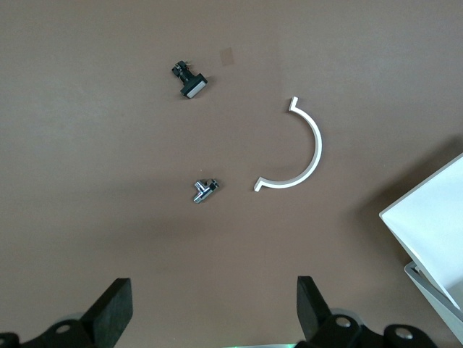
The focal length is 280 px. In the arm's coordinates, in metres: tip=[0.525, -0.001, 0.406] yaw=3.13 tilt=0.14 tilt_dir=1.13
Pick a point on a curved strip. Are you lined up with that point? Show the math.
Curved strip: at (262, 181)
Going straight down, the gripper lands at: (240, 164)
Error right in the image ≈ 0.045 m
Error up in the image ≈ -0.031 m
Image right, in the arm's axes = (cos(yaw), sin(yaw)) = (cos(3.13), sin(3.13)) = (-1.000, 0.012)
Image up, in the arm's axes = (-sin(yaw), cos(yaw)) = (-0.012, -1.000)
Move = error right · image right + error up · image up = 0.045 · (-1.000, 0.012) + (-0.031) · (-0.012, -1.000) = (-0.045, 0.032) m
Goal = tip + move = (0.525, -0.001) + (-0.045, 0.032) = (0.480, 0.031) m
Length of the move = √((-0.045)² + 0.032²) = 0.055 m
Lined up (within 0.02 m)? 0.055 ≥ 0.02, so no
